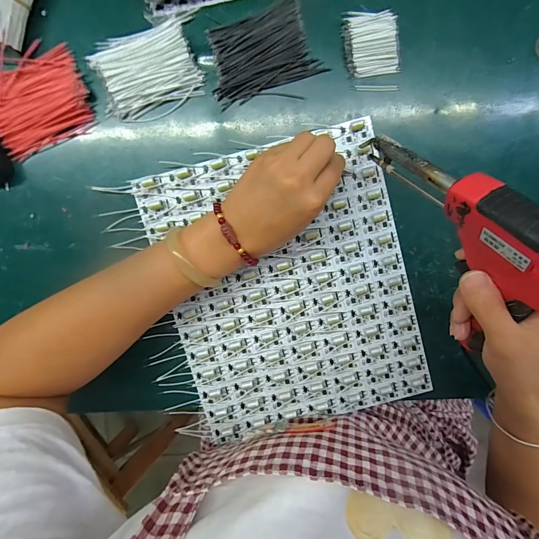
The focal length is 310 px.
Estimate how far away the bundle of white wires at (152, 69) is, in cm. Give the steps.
Edges: (107, 107), (203, 72)
True span ≈ 9.6 cm
Apparent span = √((203 - 107)² + (107 - 72)²) = 102 px
Depth = focal length · true span / apparent span = 310 · 9.6 / 102 = 29.2 cm
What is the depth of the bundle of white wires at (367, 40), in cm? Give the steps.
Edges: (370, 12), (370, 77)
True span ≈ 6.0 cm
Apparent span = 77 - 12 = 65 px
Depth = focal length · true span / apparent span = 310 · 6.0 / 65 = 28.6 cm
